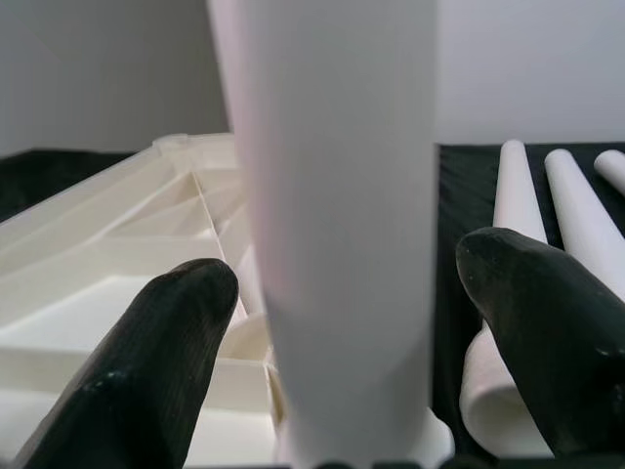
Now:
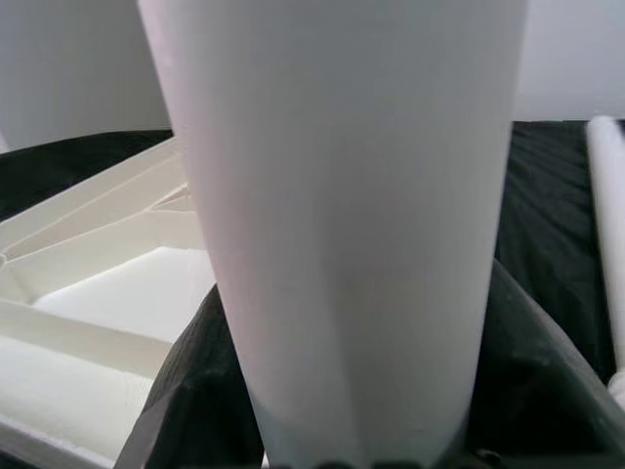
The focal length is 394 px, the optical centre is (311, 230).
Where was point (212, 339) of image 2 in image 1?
on the gripper
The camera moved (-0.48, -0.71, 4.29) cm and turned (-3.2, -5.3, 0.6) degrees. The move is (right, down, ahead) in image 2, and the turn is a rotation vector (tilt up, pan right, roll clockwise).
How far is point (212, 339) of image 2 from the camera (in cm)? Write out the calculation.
Same point in image 1: it moves with the camera, so can't triangulate
Estimated depth ~ 6.2 cm
